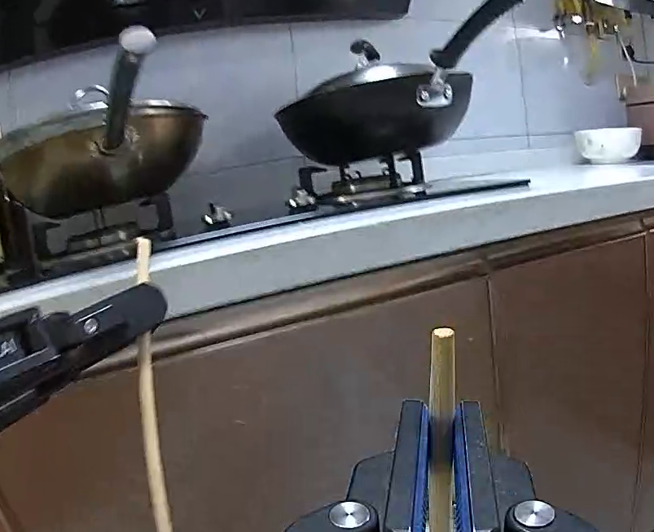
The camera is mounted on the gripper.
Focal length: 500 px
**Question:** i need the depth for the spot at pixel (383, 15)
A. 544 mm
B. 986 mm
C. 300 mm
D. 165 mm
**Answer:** B

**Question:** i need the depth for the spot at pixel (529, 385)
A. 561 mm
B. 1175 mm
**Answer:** A

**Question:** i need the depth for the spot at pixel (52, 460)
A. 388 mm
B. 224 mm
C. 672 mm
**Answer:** A

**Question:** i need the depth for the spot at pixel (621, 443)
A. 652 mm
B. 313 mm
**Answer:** A

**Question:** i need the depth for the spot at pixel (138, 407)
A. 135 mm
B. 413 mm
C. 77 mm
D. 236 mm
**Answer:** B

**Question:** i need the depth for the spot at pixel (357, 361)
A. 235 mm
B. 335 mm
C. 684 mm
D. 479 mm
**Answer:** D

